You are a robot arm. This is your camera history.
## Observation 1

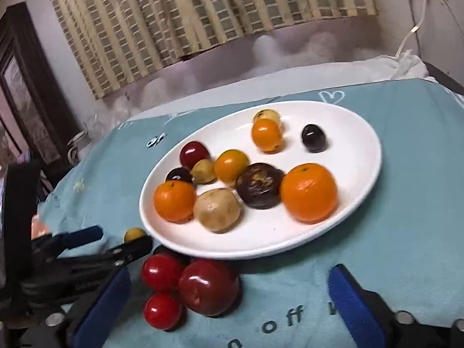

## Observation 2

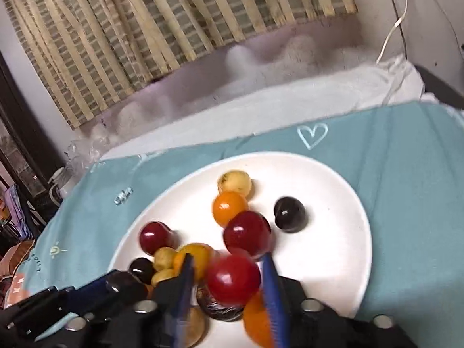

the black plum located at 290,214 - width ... 2.8cm
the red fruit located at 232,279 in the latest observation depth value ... 12.5cm
